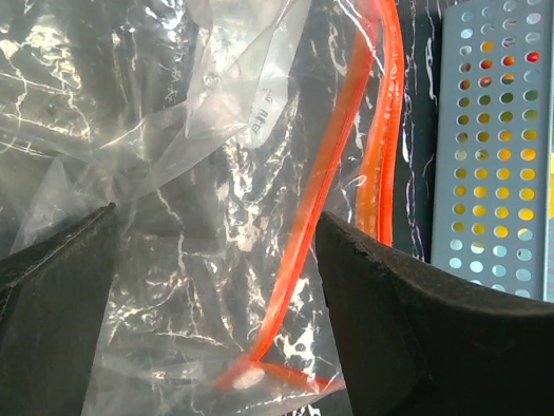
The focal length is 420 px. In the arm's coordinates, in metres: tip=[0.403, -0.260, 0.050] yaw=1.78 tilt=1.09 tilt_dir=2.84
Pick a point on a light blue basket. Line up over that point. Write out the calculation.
Light blue basket: pixel (497, 239)
Going straight down, the gripper lands at: (161, 213)
Offset right in the image ~ 0.269 m
Offset up in the image ~ -0.033 m
Image right, in the arm's axes = (cos(yaw), sin(yaw)) = (cos(1.78), sin(1.78)) = (-0.208, 0.978)
Image up, in the arm's axes = (-sin(yaw), cos(yaw)) = (-0.978, -0.208)
Move = offset right * image right + offset up * image up = 0.269 * (-0.208, 0.978) + (-0.033) * (-0.978, -0.208) = (-0.024, 0.270) m
New position = tip + move = (0.403, -0.260) + (-0.024, 0.270) = (0.379, 0.010) m
Distance to move = sqrt((-0.024)**2 + 0.270**2) = 0.271 m
Already lined up (within 0.02 m)? 0.271 >= 0.02, so no
